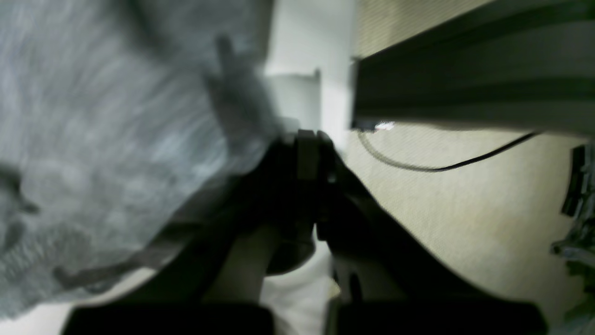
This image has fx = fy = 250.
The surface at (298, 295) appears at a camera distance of 15.7 cm.
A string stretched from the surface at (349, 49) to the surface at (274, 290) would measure 14.9 cm.
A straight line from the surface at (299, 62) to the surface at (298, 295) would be 13.9 cm long.
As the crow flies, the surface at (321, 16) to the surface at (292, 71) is 3.3 cm.
